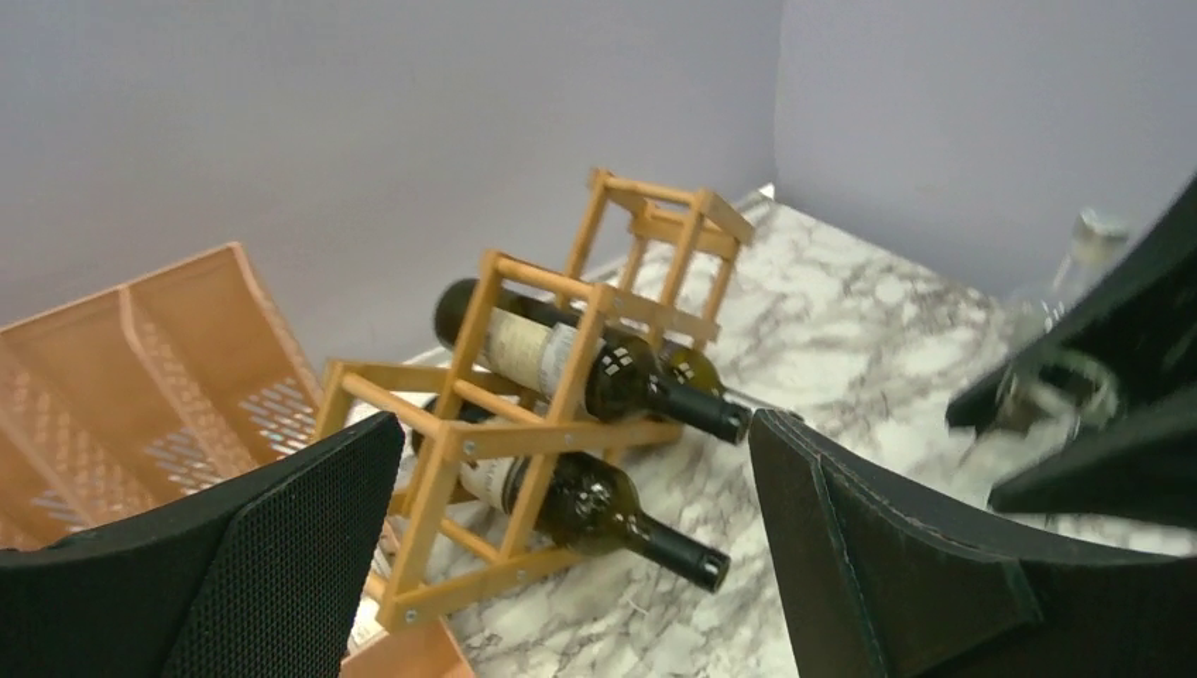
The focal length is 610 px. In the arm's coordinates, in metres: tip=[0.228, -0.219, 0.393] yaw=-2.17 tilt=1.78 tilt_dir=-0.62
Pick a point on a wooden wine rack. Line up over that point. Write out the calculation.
Wooden wine rack: at (508, 568)
Going straight down, the gripper lands: below the picture
Error right in the picture ≈ -0.087 m
Error up in the picture ≈ 0.134 m
Picture right, in the arm's axes = (cos(yaw), sin(yaw)) = (cos(-2.17), sin(-2.17)) = (-0.564, -0.826)
Picture up, in the arm's axes = (-sin(yaw), cos(yaw)) = (0.826, -0.564)
Move = error right × picture right + error up × picture up = -0.087 × (-0.564, -0.826) + 0.134 × (0.826, -0.564) = (0.160, -0.004) m
Target = tip + move = (0.228, -0.219) + (0.160, -0.004) = (0.388, -0.223) m
Length of the move = √(0.160² + (-0.004)²) = 0.160 m
Already lined up (within 0.02 m)? 0.160 ≥ 0.02, so no
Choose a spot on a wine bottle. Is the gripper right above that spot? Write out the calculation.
Wine bottle: at (692, 367)
Going straight down, the gripper lands: below the picture
Error right in the picture ≈ 0.064 m
Error up in the picture ≈ 0.322 m
Picture right, in the arm's axes = (cos(yaw), sin(yaw)) = (cos(-2.17), sin(-2.17)) = (-0.564, -0.826)
Picture up, in the arm's axes = (-sin(yaw), cos(yaw)) = (0.826, -0.564)
Move = error right × picture right + error up × picture up = 0.064 × (-0.564, -0.826) + 0.322 × (0.826, -0.564) = (0.230, -0.234) m
Target = tip + move = (0.228, -0.219) + (0.230, -0.234) = (0.458, -0.453) m
Length of the move = √(0.230² + (-0.234)²) = 0.328 m
Lined up (within 0.02 m)? 0.328 ≥ 0.02, so no
